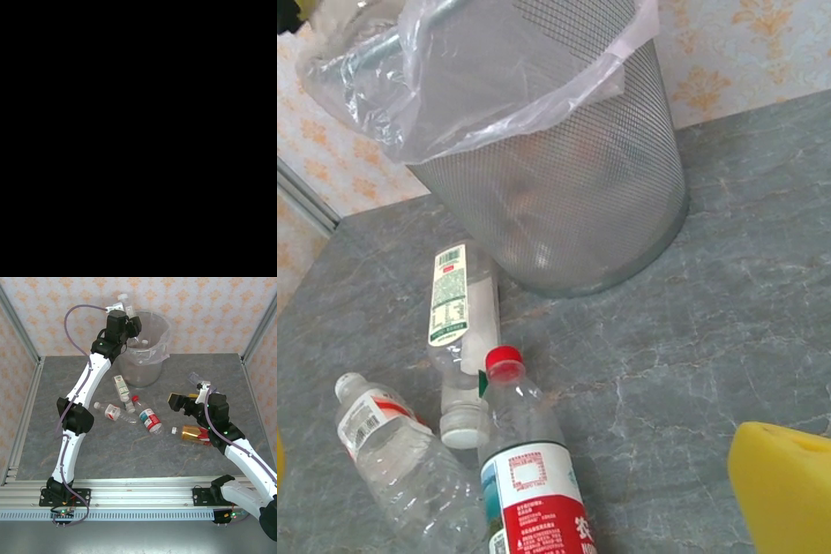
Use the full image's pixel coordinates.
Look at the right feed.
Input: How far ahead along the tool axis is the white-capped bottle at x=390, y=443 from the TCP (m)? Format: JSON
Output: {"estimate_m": 0.197}
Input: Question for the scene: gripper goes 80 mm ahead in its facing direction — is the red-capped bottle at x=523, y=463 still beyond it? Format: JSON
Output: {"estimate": true}
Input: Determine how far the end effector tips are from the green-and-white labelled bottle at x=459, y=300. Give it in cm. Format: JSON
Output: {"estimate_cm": 33.3}
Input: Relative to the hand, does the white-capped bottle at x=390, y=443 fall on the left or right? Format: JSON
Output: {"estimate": "left"}
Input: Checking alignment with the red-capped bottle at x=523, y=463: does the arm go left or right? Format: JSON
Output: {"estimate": "right"}
